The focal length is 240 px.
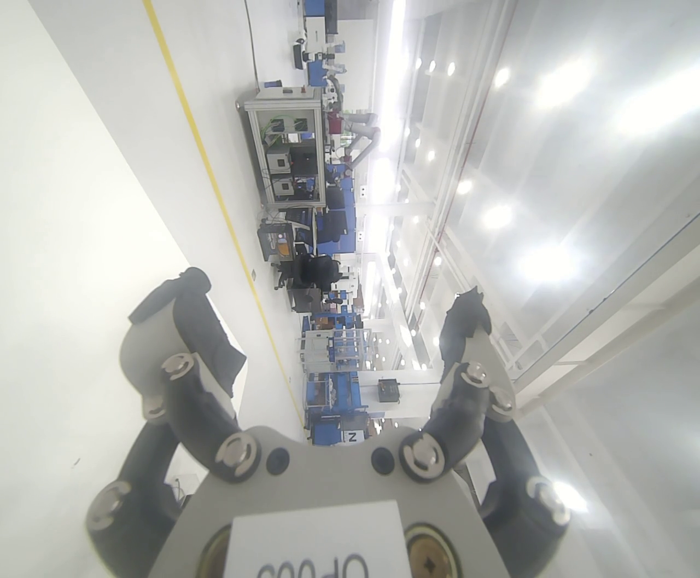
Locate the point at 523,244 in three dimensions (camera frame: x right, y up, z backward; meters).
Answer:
(2.759, 0.632, -3.606)

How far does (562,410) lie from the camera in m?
3.470

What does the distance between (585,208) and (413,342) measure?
4.625 m

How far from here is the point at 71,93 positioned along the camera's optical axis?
31.2 cm

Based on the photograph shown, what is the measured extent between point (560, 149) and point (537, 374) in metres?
2.883

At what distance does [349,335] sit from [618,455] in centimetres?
422.0

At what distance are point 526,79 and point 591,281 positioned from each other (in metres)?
3.010

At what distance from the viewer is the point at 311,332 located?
5.353 metres

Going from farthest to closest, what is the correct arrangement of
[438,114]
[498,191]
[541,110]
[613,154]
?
[438,114] → [498,191] → [541,110] → [613,154]

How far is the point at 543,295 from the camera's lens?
3.308m

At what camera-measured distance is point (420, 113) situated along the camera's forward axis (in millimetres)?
5772

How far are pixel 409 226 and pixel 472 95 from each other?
8.719ft

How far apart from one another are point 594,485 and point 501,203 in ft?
13.188

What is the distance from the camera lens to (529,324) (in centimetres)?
356.0

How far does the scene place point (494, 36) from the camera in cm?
377.8

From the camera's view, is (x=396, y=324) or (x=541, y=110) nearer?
(x=541, y=110)

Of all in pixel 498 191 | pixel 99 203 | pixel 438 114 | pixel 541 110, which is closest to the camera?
pixel 99 203

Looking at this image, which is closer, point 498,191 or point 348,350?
point 498,191

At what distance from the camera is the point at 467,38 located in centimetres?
440.4

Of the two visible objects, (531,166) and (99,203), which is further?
(531,166)

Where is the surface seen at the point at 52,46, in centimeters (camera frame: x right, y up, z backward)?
(-34.1, 28.9, -29.2)

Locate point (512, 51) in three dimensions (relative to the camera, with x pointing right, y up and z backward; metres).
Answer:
(2.649, 3.548, -3.676)

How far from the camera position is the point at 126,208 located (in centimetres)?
39.3
